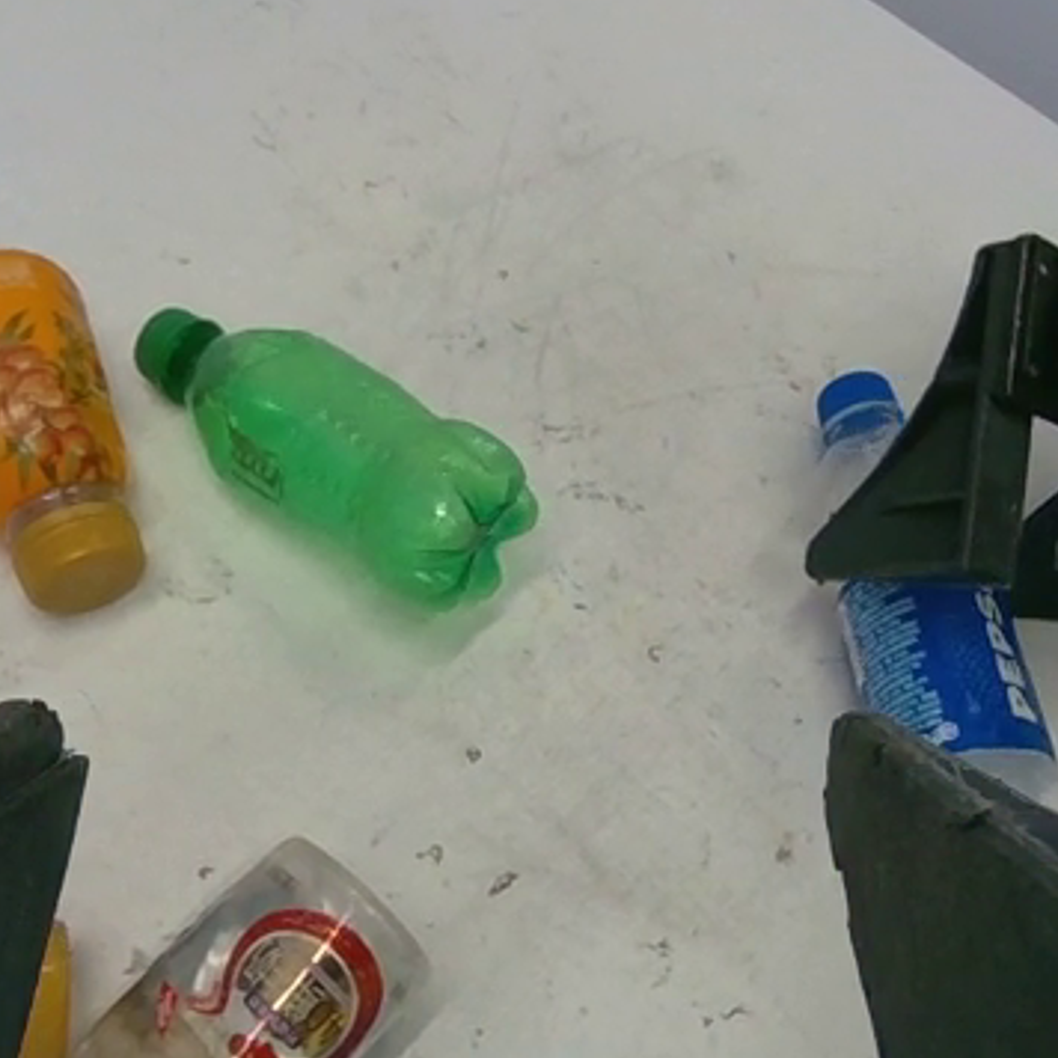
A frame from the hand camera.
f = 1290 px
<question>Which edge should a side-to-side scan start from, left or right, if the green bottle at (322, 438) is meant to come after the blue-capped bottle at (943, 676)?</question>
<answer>right</answer>
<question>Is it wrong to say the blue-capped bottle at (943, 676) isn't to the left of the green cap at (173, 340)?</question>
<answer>no</answer>
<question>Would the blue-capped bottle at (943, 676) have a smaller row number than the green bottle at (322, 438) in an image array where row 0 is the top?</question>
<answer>no</answer>
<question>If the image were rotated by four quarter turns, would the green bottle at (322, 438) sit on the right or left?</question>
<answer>left</answer>
